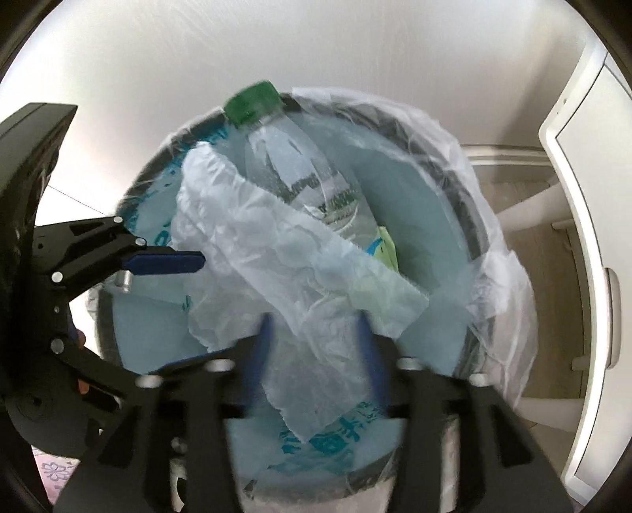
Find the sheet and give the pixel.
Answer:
(277,253)

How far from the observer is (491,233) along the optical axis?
75mm

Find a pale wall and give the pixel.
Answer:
[277,47]

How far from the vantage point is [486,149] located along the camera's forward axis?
317 mm

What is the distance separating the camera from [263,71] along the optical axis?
0.192m

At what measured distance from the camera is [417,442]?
0.041m

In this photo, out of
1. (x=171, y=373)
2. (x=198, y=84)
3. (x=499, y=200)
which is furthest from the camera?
(x=499, y=200)

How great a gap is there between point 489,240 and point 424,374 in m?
0.055

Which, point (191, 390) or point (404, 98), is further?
point (404, 98)

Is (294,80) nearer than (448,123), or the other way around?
(294,80)

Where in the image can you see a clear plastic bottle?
[304, 174]

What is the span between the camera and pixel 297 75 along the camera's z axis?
205 mm

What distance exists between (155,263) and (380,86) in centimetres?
29.4

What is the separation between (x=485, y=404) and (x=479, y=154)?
432 millimetres

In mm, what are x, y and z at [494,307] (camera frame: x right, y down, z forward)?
(66, 17, 71)

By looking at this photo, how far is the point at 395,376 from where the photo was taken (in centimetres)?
6.8

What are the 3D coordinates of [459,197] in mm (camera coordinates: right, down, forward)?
(59, -27, 85)

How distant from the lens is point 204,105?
0.218 metres

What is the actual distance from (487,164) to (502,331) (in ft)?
1.341

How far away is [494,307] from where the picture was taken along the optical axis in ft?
0.232

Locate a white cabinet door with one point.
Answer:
[589,197]

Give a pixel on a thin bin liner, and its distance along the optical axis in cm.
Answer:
[490,276], 7.4 cm
